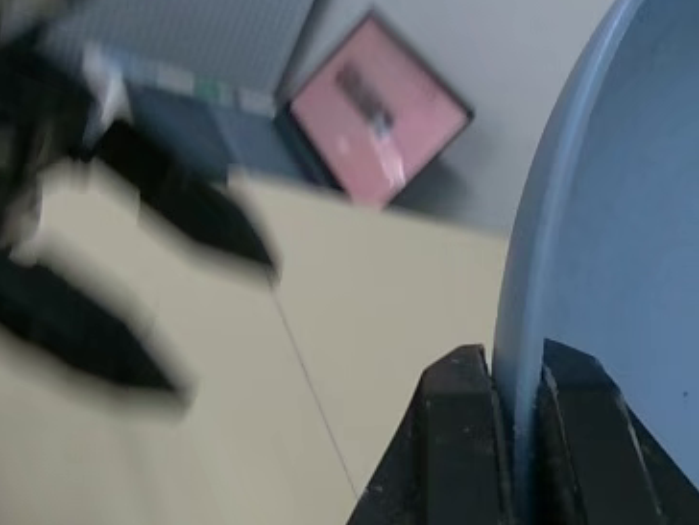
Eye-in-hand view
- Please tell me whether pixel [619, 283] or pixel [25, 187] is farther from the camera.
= pixel [25, 187]
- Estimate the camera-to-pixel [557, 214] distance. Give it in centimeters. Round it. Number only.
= 8
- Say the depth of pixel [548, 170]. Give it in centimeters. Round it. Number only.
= 8
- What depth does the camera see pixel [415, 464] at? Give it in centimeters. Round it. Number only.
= 7
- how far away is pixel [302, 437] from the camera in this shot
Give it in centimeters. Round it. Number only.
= 44
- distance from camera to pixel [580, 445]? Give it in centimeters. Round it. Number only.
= 7
